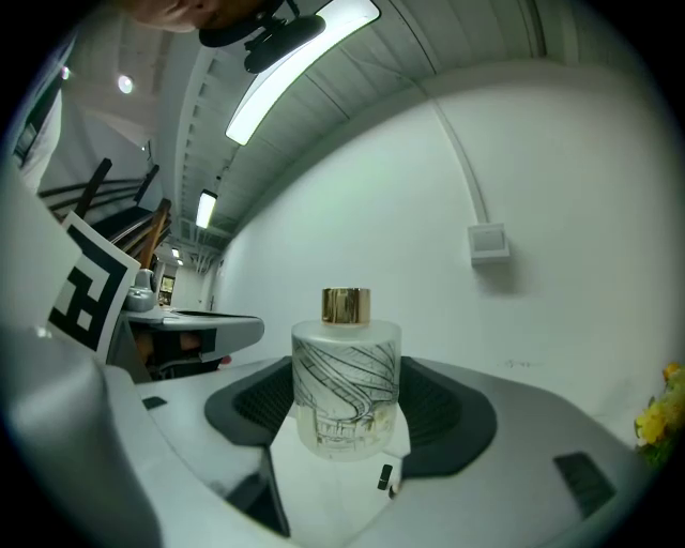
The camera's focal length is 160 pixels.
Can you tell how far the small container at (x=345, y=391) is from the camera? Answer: about 65 mm
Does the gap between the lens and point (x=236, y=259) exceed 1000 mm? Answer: yes
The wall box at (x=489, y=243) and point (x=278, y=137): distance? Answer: about 1645 mm
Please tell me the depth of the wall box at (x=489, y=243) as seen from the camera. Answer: about 277 mm
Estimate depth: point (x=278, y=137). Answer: about 1085 mm
